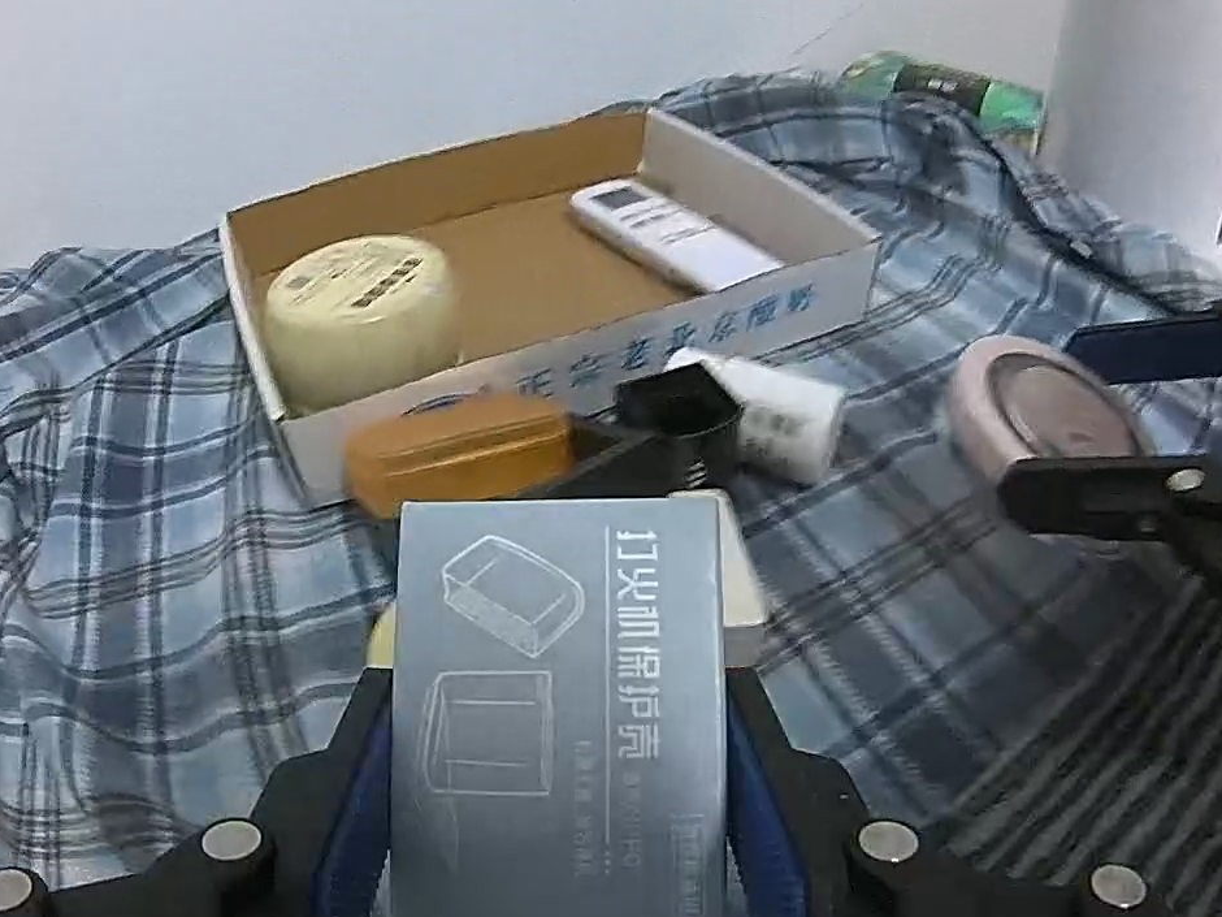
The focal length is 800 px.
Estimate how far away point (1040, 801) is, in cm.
15.0
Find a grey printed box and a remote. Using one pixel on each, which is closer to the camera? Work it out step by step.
Grey printed box: at (555, 645), depth ≈ 10.3 cm
Remote: at (663, 234), depth ≈ 34.8 cm
Comparison: 10.3 < 34.8
Answer: grey printed box
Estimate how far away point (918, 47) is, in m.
0.626
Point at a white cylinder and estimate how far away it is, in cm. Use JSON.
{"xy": [1161, 40], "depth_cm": 29.2}
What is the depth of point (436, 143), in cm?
47.4
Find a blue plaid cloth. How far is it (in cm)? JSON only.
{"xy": [50, 615], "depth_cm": 23.1}
